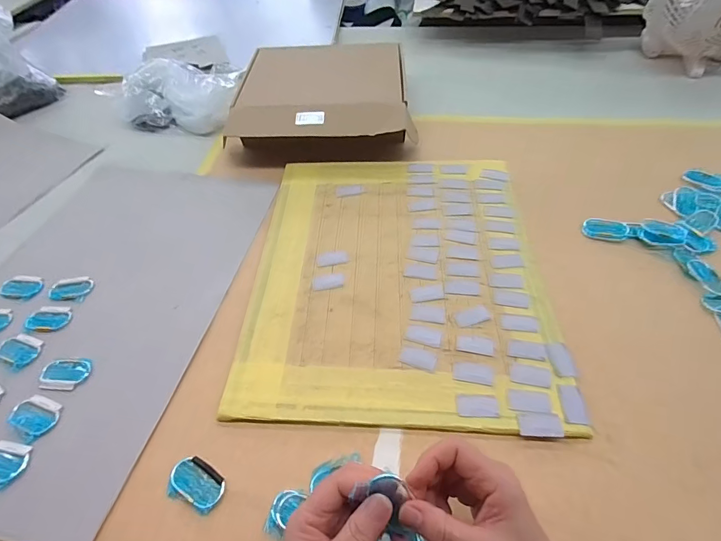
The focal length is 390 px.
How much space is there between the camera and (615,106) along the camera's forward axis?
2.889ft

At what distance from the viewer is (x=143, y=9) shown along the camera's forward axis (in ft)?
5.628

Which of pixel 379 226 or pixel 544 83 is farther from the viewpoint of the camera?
pixel 544 83

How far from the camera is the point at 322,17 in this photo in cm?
115.2

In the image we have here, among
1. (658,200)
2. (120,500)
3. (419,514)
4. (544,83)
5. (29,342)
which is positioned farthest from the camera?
(544,83)

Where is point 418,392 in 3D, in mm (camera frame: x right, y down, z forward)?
(64, 135, 424)

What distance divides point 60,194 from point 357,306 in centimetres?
59.0

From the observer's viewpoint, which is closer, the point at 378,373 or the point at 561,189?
the point at 378,373

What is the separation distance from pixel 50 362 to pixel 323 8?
1184 mm

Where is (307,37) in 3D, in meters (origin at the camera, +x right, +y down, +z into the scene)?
(-0.154, -0.673, 1.112)

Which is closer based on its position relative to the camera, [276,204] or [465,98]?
[276,204]

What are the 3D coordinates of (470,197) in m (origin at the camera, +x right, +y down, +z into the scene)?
(0.177, -0.117, 0.620)

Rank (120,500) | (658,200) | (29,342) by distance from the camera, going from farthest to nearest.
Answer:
(658,200) > (29,342) > (120,500)

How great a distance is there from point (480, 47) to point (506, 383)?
83.0cm

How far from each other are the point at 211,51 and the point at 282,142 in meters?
0.451

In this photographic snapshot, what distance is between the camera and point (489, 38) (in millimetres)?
913

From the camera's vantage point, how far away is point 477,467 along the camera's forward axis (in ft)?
0.936

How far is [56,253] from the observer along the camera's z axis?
1.951 feet

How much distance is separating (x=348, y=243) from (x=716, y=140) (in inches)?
23.83

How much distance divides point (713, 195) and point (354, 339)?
0.614 m

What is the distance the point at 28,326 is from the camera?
0.511 meters

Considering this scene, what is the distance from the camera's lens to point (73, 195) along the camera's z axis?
0.685m

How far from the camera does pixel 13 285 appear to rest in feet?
1.809
